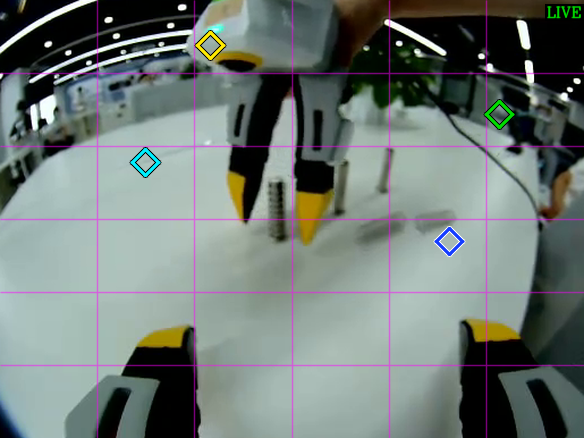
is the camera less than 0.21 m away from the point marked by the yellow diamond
yes

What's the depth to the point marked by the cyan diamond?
around 0.400 m

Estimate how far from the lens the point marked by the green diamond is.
around 2.934 m

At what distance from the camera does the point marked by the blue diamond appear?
around 0.212 m

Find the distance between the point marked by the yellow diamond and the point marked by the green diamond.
around 5.158 m

